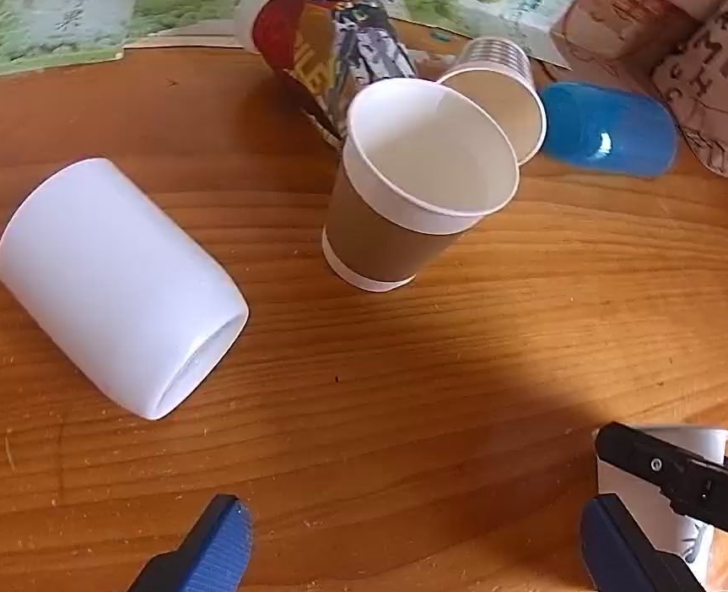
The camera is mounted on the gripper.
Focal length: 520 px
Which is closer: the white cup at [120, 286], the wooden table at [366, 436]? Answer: The white cup is closest.
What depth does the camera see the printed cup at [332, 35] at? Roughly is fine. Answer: Estimated at 9 inches.
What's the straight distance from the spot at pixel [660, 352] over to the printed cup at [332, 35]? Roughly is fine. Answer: Approximately 11 inches.
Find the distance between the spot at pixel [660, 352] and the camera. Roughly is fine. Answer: Depth: 12 inches.
